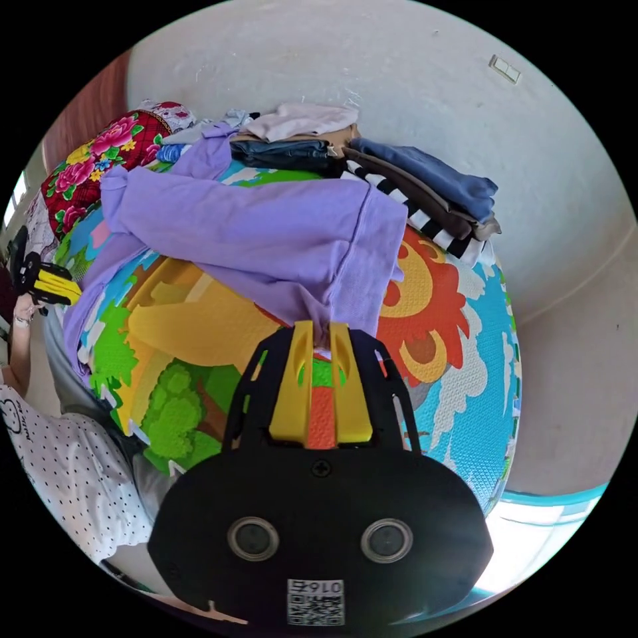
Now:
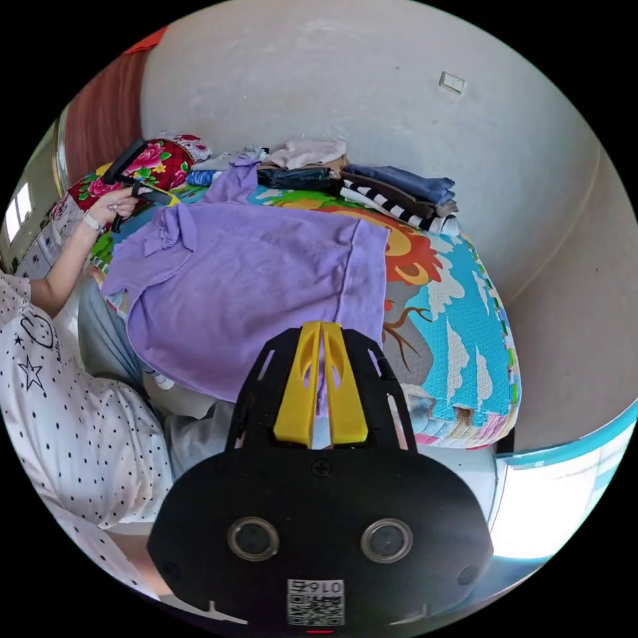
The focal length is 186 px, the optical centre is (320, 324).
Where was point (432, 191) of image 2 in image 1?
[475, 201]
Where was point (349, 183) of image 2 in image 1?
[354, 166]
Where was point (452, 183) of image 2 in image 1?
[495, 189]
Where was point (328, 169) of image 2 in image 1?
[326, 143]
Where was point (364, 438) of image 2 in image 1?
on the gripper
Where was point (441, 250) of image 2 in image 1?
[471, 289]
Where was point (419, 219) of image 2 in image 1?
[449, 238]
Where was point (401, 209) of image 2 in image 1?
[426, 216]
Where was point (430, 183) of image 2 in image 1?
[469, 184]
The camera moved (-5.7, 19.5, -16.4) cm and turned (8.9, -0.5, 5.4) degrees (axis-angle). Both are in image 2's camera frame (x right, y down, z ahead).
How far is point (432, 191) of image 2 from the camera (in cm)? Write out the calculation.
Match in image 1: (475, 201)
Lens distortion: too large to triangulate
Estimated depth ≈ 48.9 cm
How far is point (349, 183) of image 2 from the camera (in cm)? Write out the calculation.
Match in image 1: (354, 166)
Lens distortion: too large to triangulate
Estimated depth ≈ 61.4 cm
